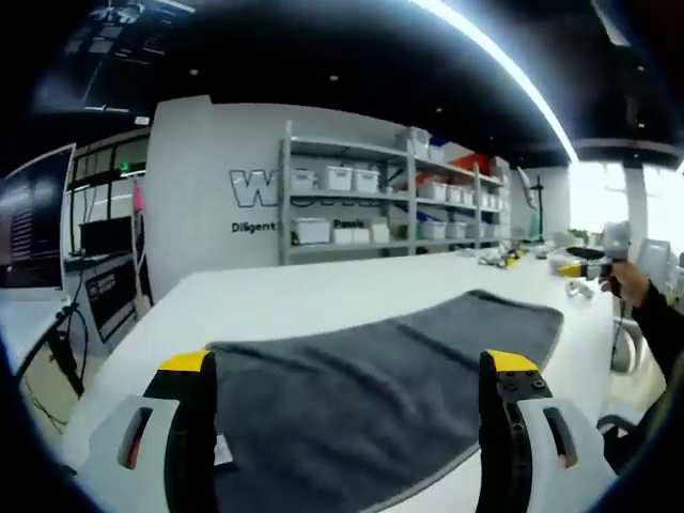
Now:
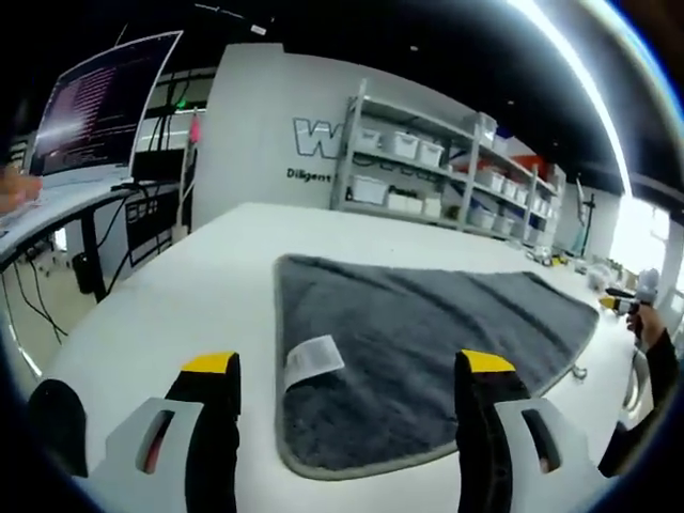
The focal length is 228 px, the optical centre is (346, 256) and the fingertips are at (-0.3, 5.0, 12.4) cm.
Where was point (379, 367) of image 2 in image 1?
[276, 455]
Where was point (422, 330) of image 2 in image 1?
[329, 412]
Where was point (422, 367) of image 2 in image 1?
[317, 452]
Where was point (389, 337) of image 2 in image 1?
[292, 425]
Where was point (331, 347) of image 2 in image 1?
[223, 445]
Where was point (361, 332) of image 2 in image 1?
[266, 424]
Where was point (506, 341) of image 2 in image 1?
[426, 404]
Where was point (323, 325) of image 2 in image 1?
[233, 419]
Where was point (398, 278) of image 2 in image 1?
[313, 351]
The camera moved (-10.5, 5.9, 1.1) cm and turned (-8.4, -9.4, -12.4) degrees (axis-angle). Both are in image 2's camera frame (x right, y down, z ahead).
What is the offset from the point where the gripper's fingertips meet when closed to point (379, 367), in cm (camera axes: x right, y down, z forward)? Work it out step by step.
Match in image 1: (276, 455)
Lens distortion: too large to triangulate
Depth by eye ~ 17.3 cm
Right of the camera ~ 2.8 cm
Down from the camera ~ 9.3 cm
From the fingertips = (right, down, depth) - fingertips = (2.8, 9.3, 17.3) - (-0.3, 5.0, 12.4) = (3.1, 4.3, 4.9) cm
Would closing now pinch that exact spot? no
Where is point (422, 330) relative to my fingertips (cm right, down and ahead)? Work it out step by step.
Match in image 1: (329, 412)
Lens distortion: too large to triangulate
Depth by eye ~ 23.4 cm
Right of the camera ~ 8.5 cm
Down from the camera ~ 8.3 cm
From the fingertips = (right, down, depth) - fingertips = (8.5, 8.3, 23.4) - (-0.3, 5.0, 12.4) = (8.8, 3.3, 11.0) cm
Would closing now pinch that exact spot? no
